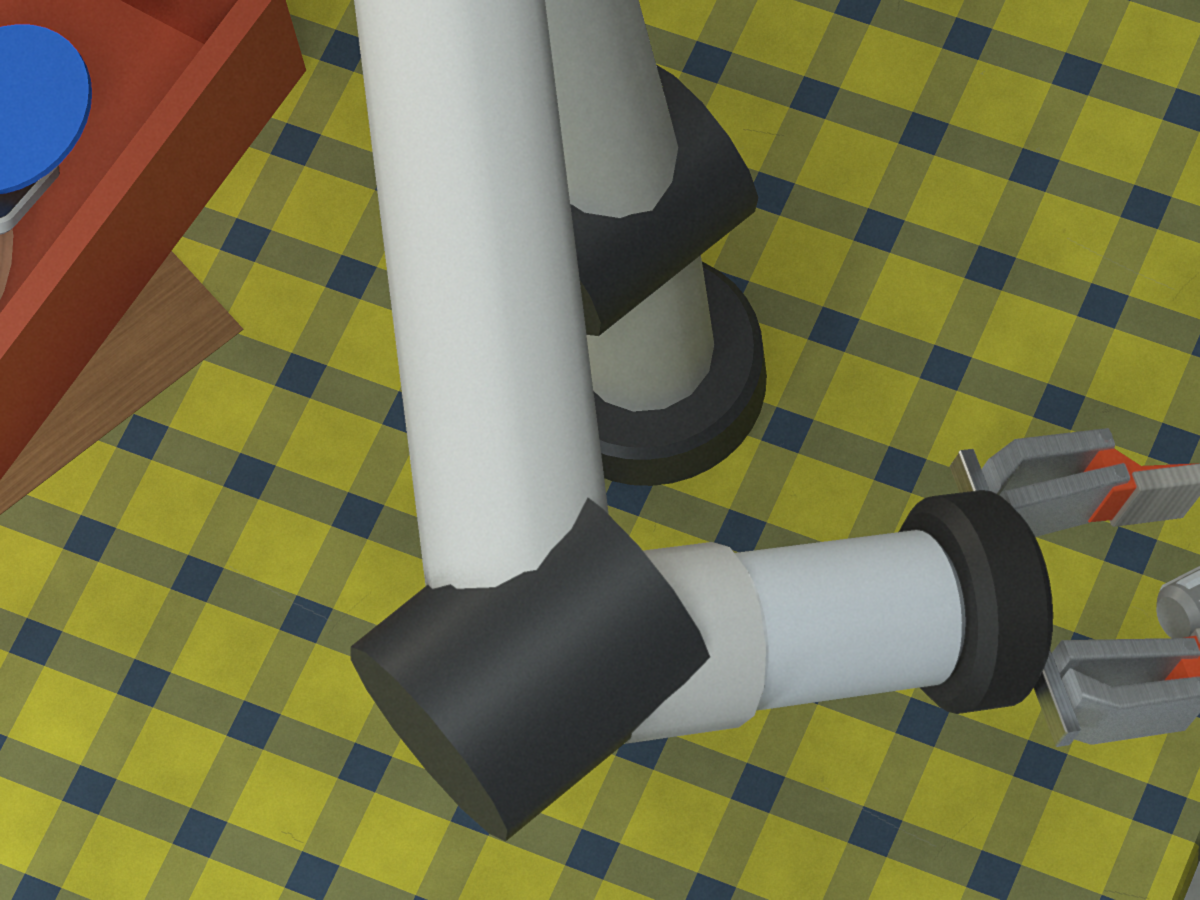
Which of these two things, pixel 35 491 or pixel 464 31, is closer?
pixel 464 31

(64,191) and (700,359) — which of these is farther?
(64,191)

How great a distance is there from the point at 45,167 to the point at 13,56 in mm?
64

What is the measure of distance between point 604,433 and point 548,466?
0.56 m

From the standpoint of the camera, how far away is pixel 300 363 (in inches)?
80.51

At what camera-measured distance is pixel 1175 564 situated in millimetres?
1961

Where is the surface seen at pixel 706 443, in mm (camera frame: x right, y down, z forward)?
(47, -3, 1974)

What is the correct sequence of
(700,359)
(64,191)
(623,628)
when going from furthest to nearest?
(64,191) → (700,359) → (623,628)

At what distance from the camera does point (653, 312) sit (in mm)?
1898

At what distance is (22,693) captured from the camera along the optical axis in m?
1.99

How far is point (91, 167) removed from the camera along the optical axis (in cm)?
209.7

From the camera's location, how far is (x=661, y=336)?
192.0 centimetres

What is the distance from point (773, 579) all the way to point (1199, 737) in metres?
0.52

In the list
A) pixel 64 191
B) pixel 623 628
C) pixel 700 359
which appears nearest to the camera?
pixel 623 628

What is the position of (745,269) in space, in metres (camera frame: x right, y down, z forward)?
(0.067, -0.083, 2.045)

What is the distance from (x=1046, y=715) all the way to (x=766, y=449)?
0.52 meters

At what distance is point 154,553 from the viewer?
6.592ft

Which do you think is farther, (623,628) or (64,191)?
(64,191)

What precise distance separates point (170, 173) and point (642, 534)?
0.901 feet

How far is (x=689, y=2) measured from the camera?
6.924ft

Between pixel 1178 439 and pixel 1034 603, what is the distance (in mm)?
526

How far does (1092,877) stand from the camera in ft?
6.24

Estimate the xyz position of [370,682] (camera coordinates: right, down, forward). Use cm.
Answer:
(-7.5, 7.6, 144.9)
